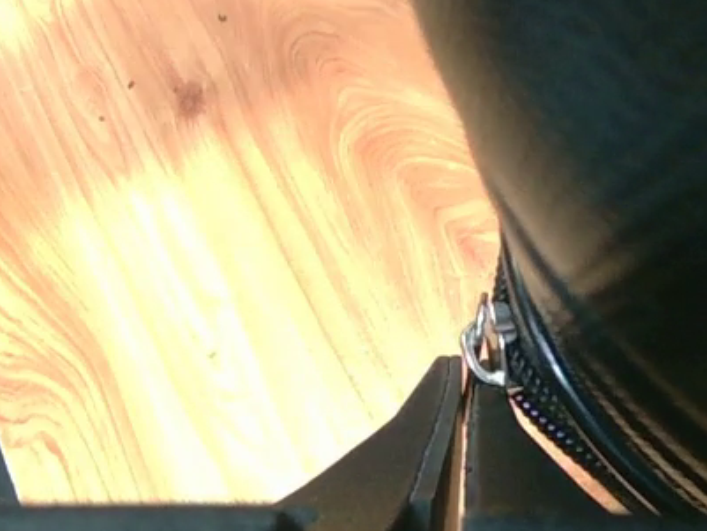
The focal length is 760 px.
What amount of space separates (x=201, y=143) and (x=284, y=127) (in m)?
0.03

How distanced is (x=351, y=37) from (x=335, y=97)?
0.98 inches

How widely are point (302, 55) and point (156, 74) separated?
0.06 metres

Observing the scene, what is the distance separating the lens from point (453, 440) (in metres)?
0.10

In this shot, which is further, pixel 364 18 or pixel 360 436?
pixel 364 18

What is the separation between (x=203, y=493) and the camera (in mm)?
251

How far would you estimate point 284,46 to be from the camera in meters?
0.29

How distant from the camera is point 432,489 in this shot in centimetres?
8.2

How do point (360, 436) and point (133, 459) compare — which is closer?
point (360, 436)

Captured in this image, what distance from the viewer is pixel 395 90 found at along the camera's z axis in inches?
10.70

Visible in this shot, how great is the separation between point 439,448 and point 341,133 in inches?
7.61

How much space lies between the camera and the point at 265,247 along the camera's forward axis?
0.889 feet

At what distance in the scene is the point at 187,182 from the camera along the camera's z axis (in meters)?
0.29

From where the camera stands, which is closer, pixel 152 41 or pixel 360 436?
pixel 360 436

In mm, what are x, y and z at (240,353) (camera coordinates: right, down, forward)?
(-36, 29, 262)

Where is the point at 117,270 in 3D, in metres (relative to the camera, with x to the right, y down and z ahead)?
(-0.082, 0.002, 0.290)

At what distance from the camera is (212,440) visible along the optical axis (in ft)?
0.84

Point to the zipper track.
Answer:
[584, 417]
